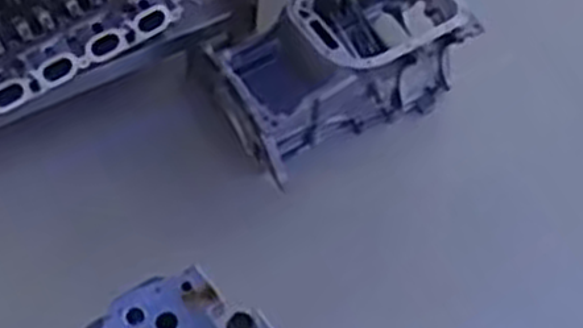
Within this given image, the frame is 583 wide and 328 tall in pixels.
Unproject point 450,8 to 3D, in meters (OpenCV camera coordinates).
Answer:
(0.263, -0.258, 1.679)

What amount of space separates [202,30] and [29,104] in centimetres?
34.5

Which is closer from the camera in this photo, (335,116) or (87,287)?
(335,116)

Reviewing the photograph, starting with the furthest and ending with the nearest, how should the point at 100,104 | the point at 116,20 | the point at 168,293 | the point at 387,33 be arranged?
the point at 100,104 → the point at 387,33 → the point at 116,20 → the point at 168,293

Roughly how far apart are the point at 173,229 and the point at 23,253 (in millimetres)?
292

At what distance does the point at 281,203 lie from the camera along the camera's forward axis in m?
1.956

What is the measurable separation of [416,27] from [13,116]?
2.254 feet

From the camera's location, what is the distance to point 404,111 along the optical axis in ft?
5.711

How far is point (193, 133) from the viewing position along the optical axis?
1.916 metres

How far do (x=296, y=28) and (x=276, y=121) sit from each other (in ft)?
0.525

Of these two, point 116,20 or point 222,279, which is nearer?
point 116,20

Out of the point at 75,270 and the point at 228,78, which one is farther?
the point at 75,270

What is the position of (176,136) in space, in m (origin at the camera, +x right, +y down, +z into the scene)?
(-0.220, -0.053, 1.923)

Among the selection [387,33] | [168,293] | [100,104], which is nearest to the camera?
[168,293]

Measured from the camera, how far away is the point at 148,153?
1932 mm

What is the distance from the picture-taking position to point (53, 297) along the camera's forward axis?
1.957 meters

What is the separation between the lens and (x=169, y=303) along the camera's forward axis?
643mm

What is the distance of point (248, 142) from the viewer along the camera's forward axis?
164.3 cm

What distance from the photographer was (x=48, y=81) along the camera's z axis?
1523 millimetres

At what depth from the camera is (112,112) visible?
190.1 centimetres

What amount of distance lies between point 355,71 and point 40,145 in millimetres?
647

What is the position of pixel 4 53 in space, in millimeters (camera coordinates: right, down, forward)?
(-430, -166, 1497)

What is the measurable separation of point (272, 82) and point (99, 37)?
0.285 meters
